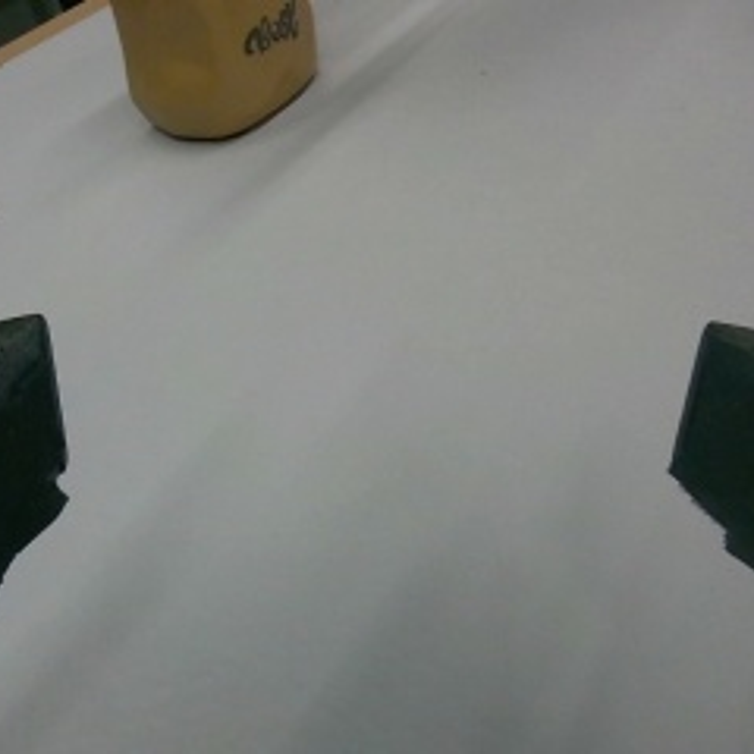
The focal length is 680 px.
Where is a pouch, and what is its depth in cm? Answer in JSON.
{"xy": [215, 61], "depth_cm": 25.8}
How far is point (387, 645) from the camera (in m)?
0.132
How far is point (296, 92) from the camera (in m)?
0.295
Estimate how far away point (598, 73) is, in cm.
26.5
